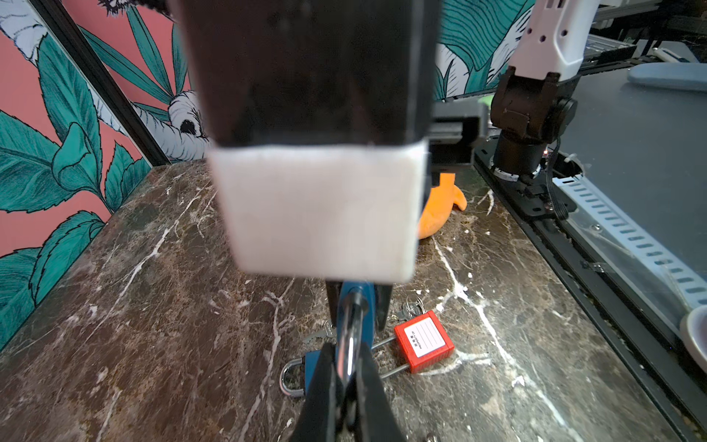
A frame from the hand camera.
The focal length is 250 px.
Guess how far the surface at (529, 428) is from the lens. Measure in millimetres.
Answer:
204 millimetres
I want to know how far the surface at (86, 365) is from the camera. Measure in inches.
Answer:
11.6 inches
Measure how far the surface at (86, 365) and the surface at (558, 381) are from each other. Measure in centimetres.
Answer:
50.4 centimetres
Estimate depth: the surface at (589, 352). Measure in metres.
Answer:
0.232 metres
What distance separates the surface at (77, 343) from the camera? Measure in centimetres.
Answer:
31.5 centimetres
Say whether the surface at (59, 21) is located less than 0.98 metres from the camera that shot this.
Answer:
yes
